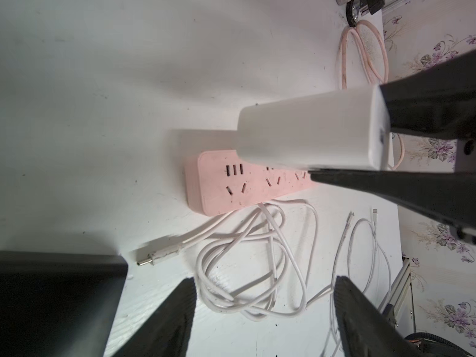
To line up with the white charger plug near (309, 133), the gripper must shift right.
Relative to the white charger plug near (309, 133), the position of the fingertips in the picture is lower.
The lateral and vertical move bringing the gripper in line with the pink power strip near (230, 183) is 28 mm to the left and 9 mm up.
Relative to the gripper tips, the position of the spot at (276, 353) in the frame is lower.
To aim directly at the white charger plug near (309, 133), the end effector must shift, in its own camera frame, up.
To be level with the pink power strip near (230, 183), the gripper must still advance 74 mm.
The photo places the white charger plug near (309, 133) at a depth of 75 mm.
